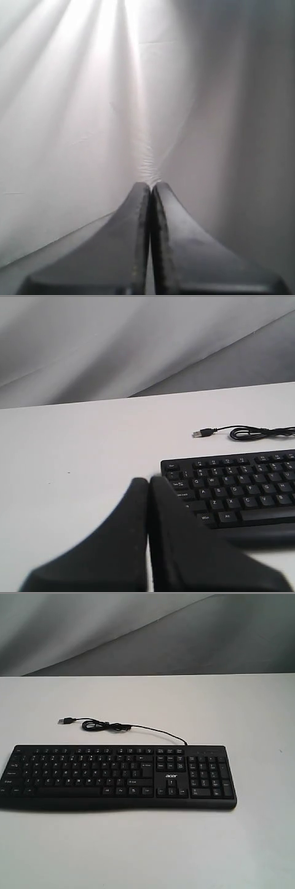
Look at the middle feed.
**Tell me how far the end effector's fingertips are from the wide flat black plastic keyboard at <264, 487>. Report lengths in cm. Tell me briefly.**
Close to 28.8 cm.

